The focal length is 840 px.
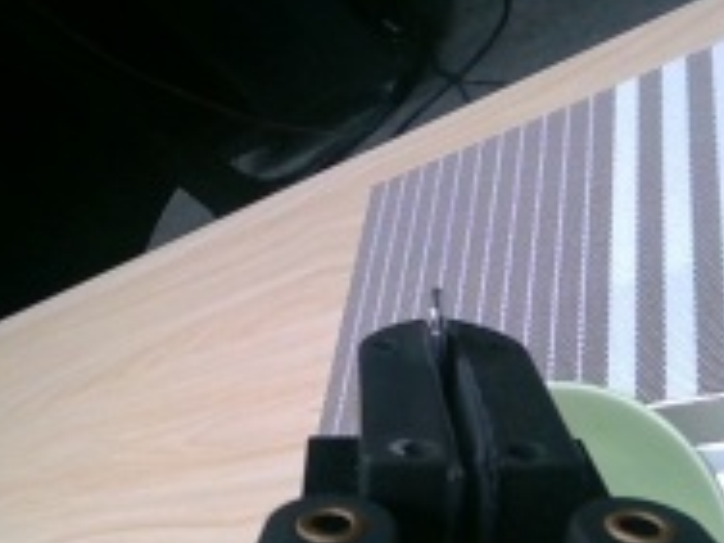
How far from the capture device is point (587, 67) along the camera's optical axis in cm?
42.7

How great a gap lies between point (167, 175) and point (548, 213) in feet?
4.988

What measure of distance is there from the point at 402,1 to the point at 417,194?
137.6 cm

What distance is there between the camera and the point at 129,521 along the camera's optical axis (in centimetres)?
47.3

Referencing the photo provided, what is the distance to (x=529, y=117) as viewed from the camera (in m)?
0.436

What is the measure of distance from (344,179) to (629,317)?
9.37 inches

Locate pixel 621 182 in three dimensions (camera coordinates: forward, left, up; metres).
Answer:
(0.369, -0.113, 0.038)

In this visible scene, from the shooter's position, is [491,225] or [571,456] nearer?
[571,456]

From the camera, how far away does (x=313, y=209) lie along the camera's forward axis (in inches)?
20.74

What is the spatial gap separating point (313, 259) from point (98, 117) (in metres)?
1.319

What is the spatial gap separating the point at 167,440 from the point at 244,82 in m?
1.327

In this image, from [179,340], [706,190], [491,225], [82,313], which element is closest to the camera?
[706,190]

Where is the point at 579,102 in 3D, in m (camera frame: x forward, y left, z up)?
(0.417, -0.106, 0.083)

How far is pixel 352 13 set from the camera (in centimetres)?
169.7

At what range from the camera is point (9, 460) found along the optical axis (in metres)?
0.620

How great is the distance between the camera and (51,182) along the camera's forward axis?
159.9 cm

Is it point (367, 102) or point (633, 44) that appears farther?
point (367, 102)

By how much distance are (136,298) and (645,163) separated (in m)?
0.394

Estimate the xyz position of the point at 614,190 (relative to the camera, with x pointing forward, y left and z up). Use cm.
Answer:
(37.0, -11.0, 3.5)

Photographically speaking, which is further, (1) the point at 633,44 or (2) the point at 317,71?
(2) the point at 317,71

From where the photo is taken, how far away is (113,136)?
171.8cm

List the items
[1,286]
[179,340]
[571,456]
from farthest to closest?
[1,286] > [179,340] > [571,456]

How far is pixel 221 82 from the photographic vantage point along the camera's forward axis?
67.31 inches
